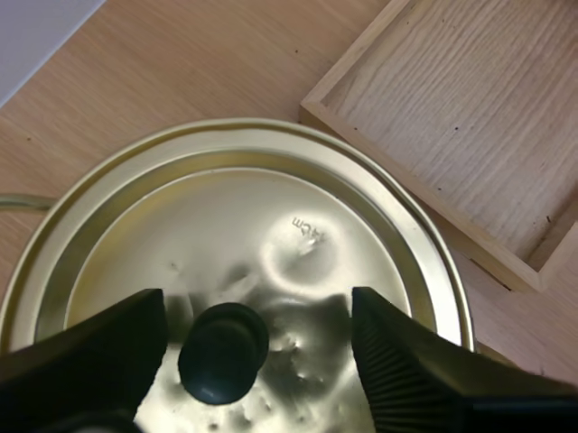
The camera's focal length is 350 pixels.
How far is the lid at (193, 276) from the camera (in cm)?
12.7
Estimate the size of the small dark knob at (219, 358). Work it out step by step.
Actual span ≈ 3.3 cm
Endpoints: (200, 400), (245, 307)
Span in the image = sqrt((245 - 200)^2 + (400 - 307)^2) = 103 px
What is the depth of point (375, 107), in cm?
20.5
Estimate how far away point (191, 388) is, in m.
0.10
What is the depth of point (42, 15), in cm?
22.0
